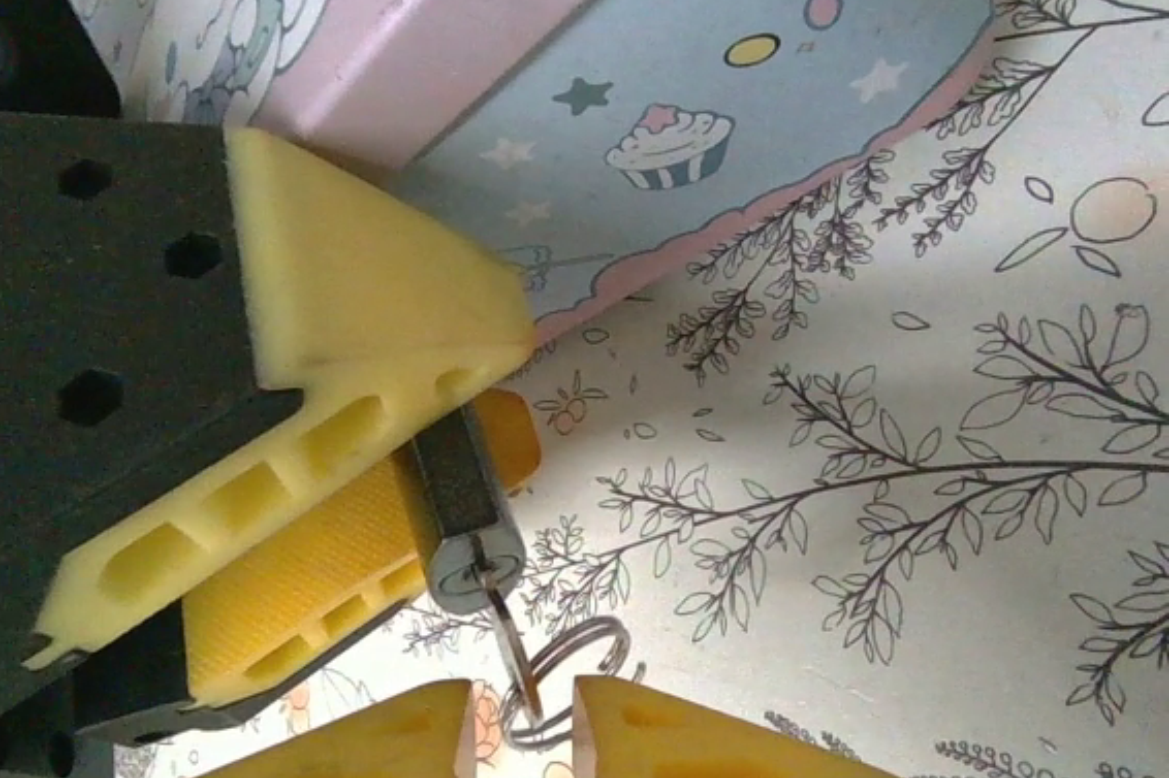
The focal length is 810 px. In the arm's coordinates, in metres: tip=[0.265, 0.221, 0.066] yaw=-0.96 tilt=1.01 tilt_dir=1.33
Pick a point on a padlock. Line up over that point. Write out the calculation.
Padlock: at (461, 512)
Where the gripper would land: (763, 686)
Offset right in the image: about -0.001 m
Offset up in the image: about 0.024 m
Image right, in the arm's axes = (cos(yaw), sin(yaw)) = (cos(-0.96), sin(-0.96)) = (0.574, -0.819)
Image up, in the arm's axes = (-sin(yaw), cos(yaw)) = (0.819, 0.574)
Move = offset right * image right + offset up * image up = -0.001 * (0.574, -0.819) + 0.024 * (0.819, 0.574) = (0.019, 0.015) m
New position = tip + move = (0.265, 0.221) + (0.019, 0.015) = (0.284, 0.236) m
Length of the move = sqrt(0.019^2 + 0.015^2) = 0.024 m
Lined up before moving (within 0.02 m)? 0.024 >= 0.02, so no
